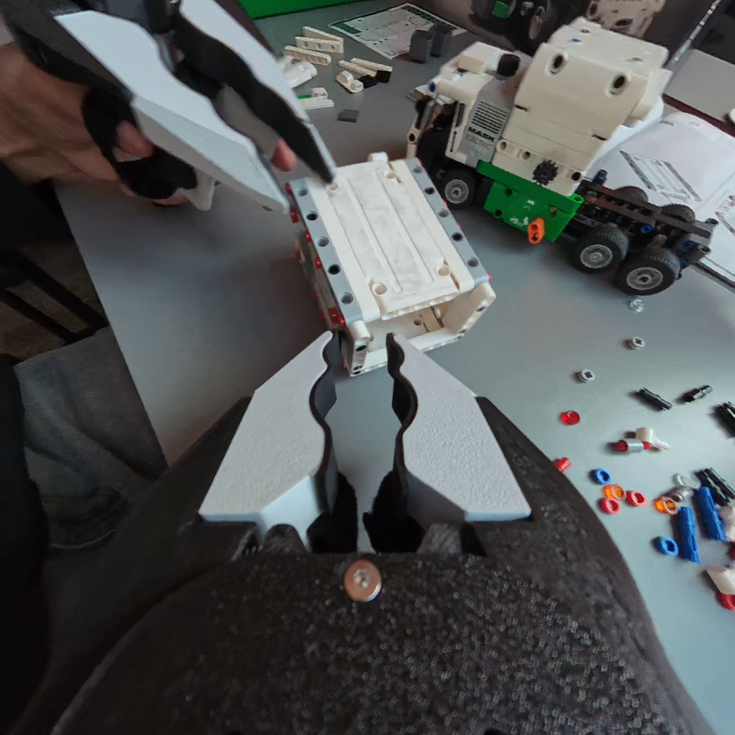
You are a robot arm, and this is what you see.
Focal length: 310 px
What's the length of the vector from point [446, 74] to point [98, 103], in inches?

7 in.

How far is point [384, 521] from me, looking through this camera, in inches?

6 in.

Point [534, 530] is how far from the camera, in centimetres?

6 cm.

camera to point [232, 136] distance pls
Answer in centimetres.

13 cm.

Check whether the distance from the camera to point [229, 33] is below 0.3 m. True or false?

True.

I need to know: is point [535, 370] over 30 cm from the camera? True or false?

False.

